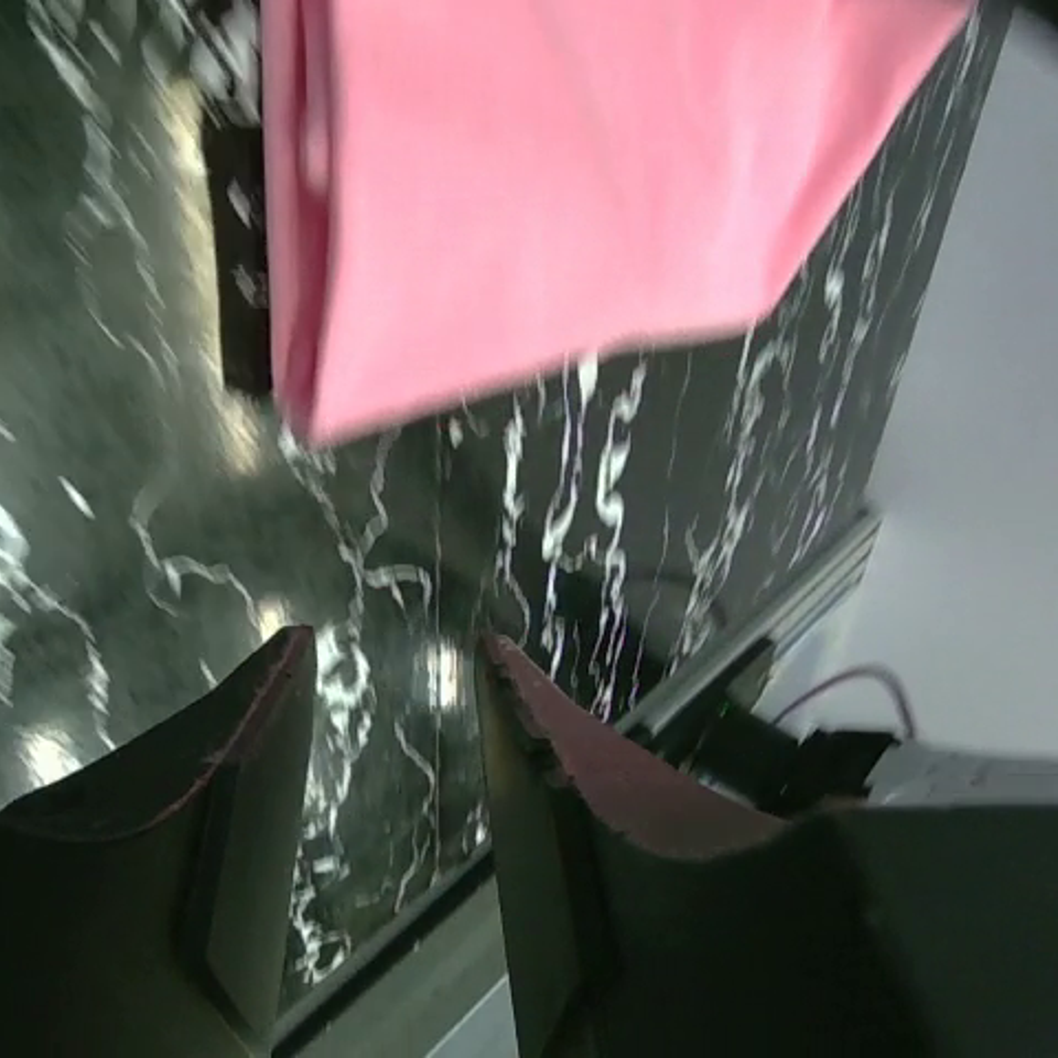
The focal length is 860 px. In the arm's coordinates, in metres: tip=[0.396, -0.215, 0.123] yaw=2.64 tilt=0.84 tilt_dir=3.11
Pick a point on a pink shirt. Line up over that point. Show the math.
Pink shirt: pixel (580, 177)
Where the gripper would land: (89, 457)
Error right in the image ~ 0.150 m
Error up in the image ~ 0.059 m
Image right, in the arm's axes = (cos(yaw), sin(yaw)) = (cos(2.64), sin(2.64)) = (-0.877, 0.481)
Image up, in the arm's axes = (-sin(yaw), cos(yaw)) = (-0.481, -0.877)
Move = error right * image right + error up * image up = 0.150 * (-0.877, 0.481) + 0.059 * (-0.481, -0.877) = (-0.160, 0.020) m
New position = tip + move = (0.396, -0.215) + (-0.160, 0.020) = (0.236, -0.195) m
Distance to move = sqrt((-0.160)**2 + 0.020**2) = 0.161 m
Lined up before the move (within 0.02 m)? 0.161 >= 0.02, so no
